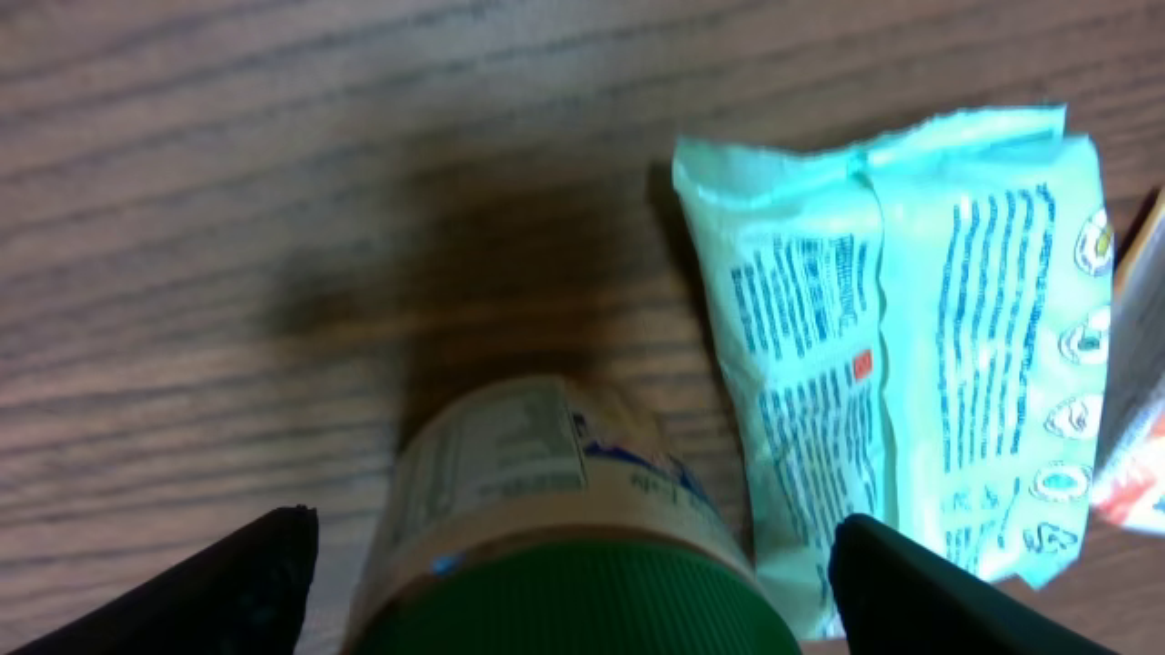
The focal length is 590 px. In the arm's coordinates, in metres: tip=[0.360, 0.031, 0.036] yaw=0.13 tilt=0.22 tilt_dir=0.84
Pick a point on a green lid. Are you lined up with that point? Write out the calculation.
Green lid: at (576, 597)
Spot straight below the gripper: (546, 427)
Offset right in the picture ≈ -0.004 m
Offset up in the picture ≈ 0.016 m (measured parallel to the ground, though from here the point appears below the landing spot)
Picture right, in the arm's axes = (cos(yaw), sin(yaw)) = (cos(0.13), sin(0.13)) = (0.992, 0.130)
Picture up, in the arm's axes = (-sin(yaw), cos(yaw)) = (-0.130, 0.992)
Move = offset right · picture right + offset up · picture up = -0.004 · (0.992, 0.130) + 0.016 · (-0.130, 0.992) = (-0.006, 0.015) m
Target = tip + move = (0.360, 0.031) + (-0.006, 0.015) = (0.354, 0.046) m
Distance to move = √((-0.006)² + 0.015²) = 0.016 m
Lined up (within 0.02 m)? 0.016 < 0.02, so yes
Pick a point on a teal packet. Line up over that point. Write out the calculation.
Teal packet: at (903, 251)
Spot straight below the gripper: (546, 427)
Offset right in the picture ≈ 0.061 m
Offset up in the picture ≈ 0.043 m
Picture right, in the arm's axes = (cos(yaw), sin(yaw)) = (cos(0.13), sin(0.13)) = (0.992, 0.130)
Picture up, in the arm's axes = (-sin(yaw), cos(yaw)) = (-0.130, 0.992)
Move = offset right · picture right + offset up · picture up = 0.061 · (0.992, 0.130) + 0.043 · (-0.130, 0.992) = (0.055, 0.051) m
Target = tip + move = (0.360, 0.031) + (0.055, 0.051) = (0.415, 0.082) m
Distance to move = √(0.055² + 0.051²) = 0.075 m
Lined up before moving (within 0.02 m)? 0.075 ≥ 0.02, so no
